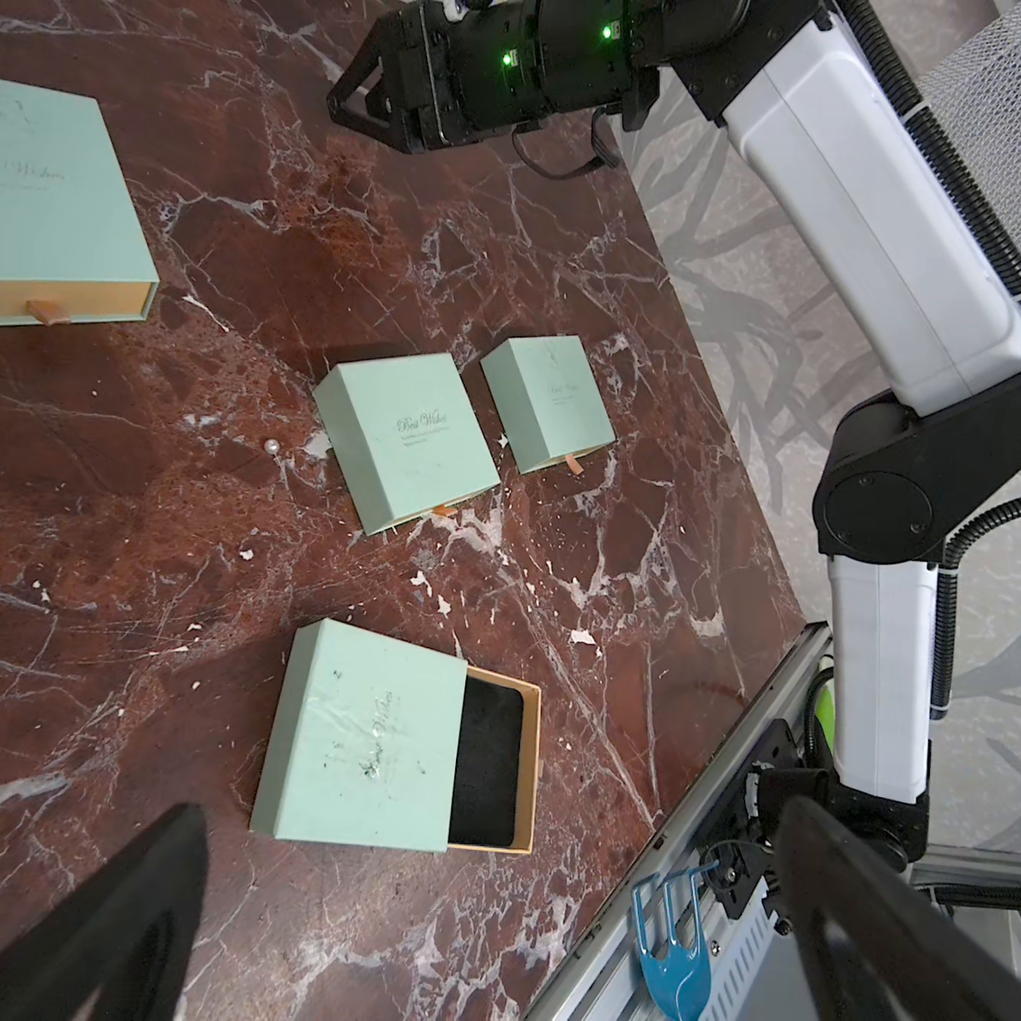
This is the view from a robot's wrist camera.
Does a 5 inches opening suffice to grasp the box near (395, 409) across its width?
yes
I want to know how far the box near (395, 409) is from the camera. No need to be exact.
Depth: 14 inches.
